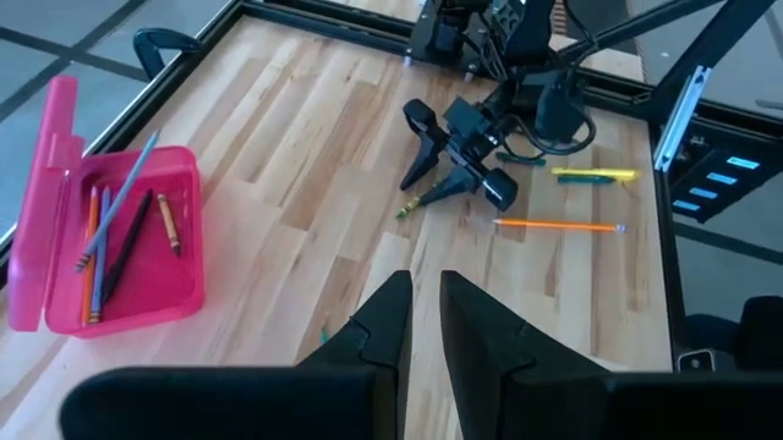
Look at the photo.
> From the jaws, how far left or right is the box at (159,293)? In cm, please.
About 26.6 centimetres left.
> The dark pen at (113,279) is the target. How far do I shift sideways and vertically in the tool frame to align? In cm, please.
Move the gripper 31.5 centimetres left and 14.7 centimetres down.
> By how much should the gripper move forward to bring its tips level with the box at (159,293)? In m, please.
About 0.278 metres.
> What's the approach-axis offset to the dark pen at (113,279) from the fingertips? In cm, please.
28.1 centimetres from the fingertips.
